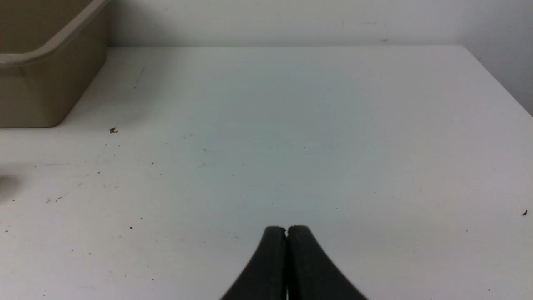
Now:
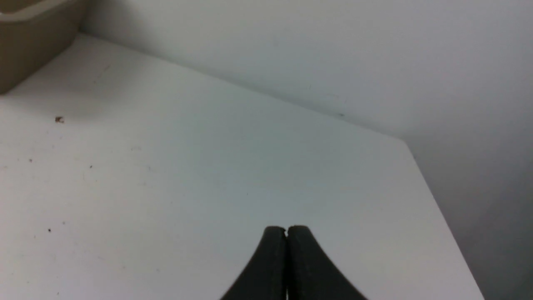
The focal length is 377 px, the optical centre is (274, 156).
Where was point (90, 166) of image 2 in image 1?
[151, 163]
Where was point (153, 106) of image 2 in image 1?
[193, 93]
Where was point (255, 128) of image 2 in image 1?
[296, 83]
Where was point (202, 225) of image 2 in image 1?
[265, 189]
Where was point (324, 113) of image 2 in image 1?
[365, 46]
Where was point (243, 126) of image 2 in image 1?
[283, 84]
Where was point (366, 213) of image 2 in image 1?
[435, 133]
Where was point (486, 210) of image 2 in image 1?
out of view
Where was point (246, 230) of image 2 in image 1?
[310, 183]
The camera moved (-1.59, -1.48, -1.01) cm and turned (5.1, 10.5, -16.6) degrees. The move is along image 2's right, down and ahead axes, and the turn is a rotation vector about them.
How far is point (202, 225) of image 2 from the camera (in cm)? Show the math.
Same point in image 1: (265, 189)
Lens distortion: small
Without the rotation = (265, 189) rotated by (-5.1, -10.5, 16.6) degrees = (181, 210)
Parallax in x = 181 − 202 = -21 px
Pixels from centre = 181 − 274 = -93 px
Depth = (focal length × move right − pixels from centre × move ahead) / parallax = (377 × (-1.59) − (-93) × (-1.01)) / (-21) = (-599.43 − 93.93) / (-21) = -693.36 / (-21) = 33.0 cm
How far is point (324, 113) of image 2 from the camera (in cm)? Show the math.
Same point in image 1: (365, 46)
Lens distortion: small
Without the rotation = (365, 46) rotated by (-5.1, -10.5, 16.6) degrees = (315, 103)
Parallax in y = 103 − 113 = -10 px
Pixels from centre = 103 − 156 = -53 px
Depth = (focal length × move down − pixels from centre × move ahead) / parallax = (377 × (-1.48) − (-53) × (-1.01)) / (-10) = (-557.96 − 53.53) / (-10) = -611.49 / (-10) = 61.1 cm
